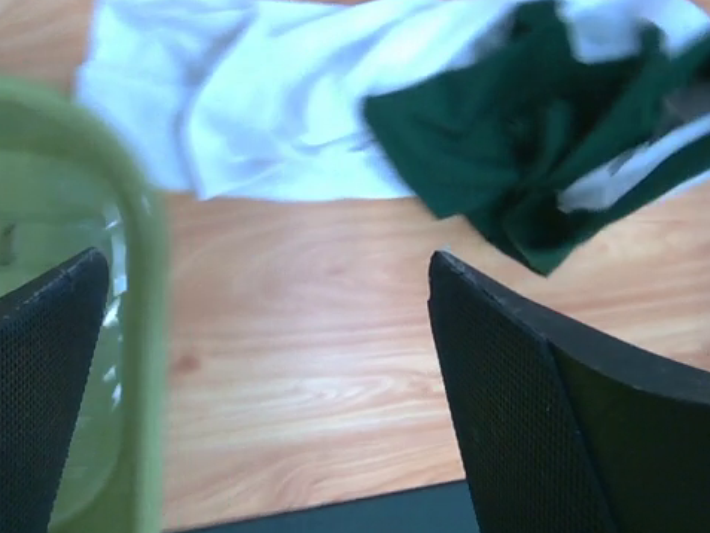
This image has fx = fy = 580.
Check the distance from my fingertips to the green cloth located at 490,137. I need it in inches. Answer in a sentence.
Measured at the fingertips, my distance to the green cloth located at 490,137 is 11.8 in.
